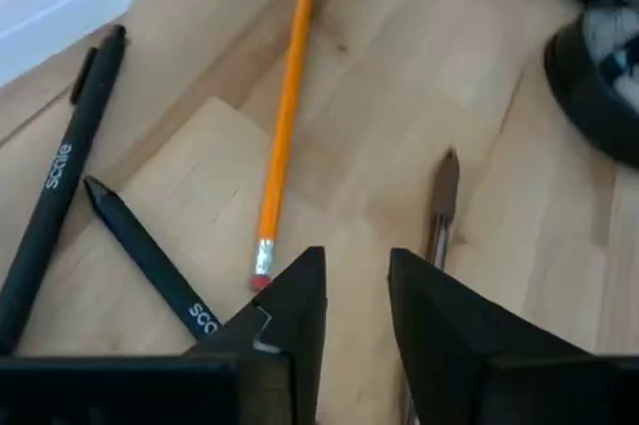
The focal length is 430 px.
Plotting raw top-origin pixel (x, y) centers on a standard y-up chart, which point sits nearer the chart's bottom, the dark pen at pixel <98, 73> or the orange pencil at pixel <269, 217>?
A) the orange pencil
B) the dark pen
B) the dark pen
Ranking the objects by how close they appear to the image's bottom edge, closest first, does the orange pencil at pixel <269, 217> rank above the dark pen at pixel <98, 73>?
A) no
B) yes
B) yes
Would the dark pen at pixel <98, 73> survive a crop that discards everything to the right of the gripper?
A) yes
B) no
A) yes
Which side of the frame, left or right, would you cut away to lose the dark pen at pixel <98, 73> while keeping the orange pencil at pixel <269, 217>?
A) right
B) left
B) left
